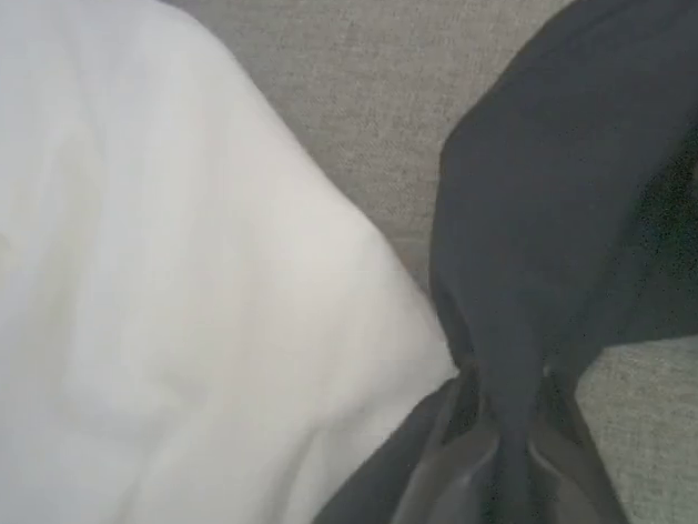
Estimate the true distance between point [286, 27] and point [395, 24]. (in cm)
3.1 cm
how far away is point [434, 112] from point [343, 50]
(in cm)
3.3 cm
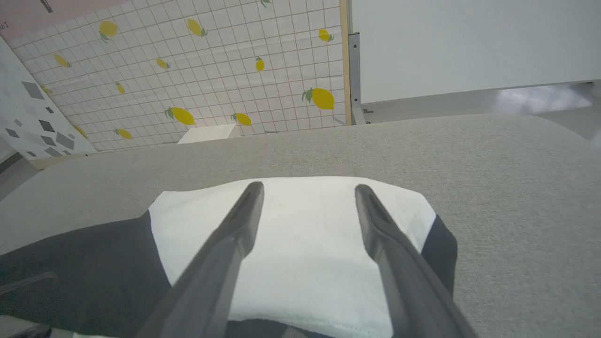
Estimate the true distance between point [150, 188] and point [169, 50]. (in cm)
62.4 cm
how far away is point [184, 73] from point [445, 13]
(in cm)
90.4 cm
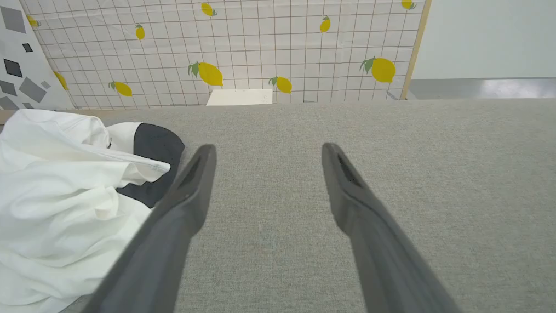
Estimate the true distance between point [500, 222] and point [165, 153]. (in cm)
33.2 cm
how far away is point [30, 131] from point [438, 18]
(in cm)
112.2 cm
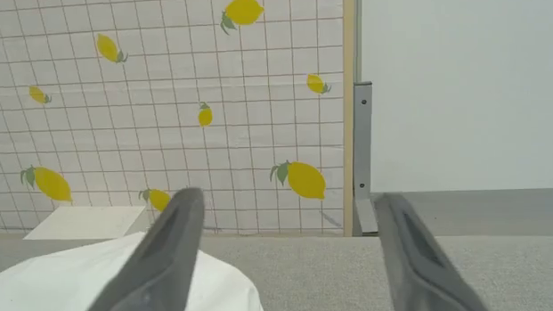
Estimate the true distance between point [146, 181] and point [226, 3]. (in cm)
40.2 cm
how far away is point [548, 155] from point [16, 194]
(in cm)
120.2 cm
